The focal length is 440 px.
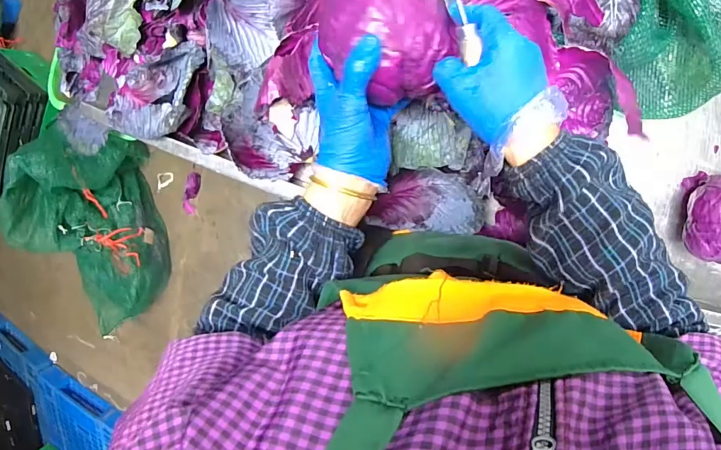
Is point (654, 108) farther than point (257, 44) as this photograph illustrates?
No

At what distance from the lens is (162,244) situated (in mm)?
1510

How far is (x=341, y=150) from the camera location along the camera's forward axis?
34.3 cm

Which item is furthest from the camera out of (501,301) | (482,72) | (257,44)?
(257,44)

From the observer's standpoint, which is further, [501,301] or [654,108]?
[654,108]

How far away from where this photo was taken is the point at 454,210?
1.646 ft

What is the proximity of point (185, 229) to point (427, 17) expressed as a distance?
139.2 centimetres

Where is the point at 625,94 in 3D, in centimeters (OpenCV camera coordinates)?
(25.7, -12.0, 35.2)

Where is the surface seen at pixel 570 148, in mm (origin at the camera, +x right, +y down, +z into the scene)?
(144, -50, 272)

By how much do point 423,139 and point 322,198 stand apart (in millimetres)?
162

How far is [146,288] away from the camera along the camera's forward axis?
1367 millimetres

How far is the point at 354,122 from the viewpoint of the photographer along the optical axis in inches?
13.00

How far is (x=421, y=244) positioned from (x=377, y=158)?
0.104 metres

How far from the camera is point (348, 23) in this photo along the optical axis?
313 mm

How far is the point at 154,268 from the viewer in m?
1.447

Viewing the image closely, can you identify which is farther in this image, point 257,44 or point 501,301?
point 257,44

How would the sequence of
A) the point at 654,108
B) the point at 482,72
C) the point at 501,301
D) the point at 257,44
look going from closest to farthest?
the point at 501,301
the point at 482,72
the point at 654,108
the point at 257,44

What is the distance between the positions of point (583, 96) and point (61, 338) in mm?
2287

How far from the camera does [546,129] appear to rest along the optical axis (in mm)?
268

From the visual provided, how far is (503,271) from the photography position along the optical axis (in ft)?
1.188

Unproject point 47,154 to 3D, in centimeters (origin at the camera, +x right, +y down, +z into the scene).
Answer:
(-100.7, -17.7, 111.4)

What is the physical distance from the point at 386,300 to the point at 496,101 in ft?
0.501

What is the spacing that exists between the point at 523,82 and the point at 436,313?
0.168m
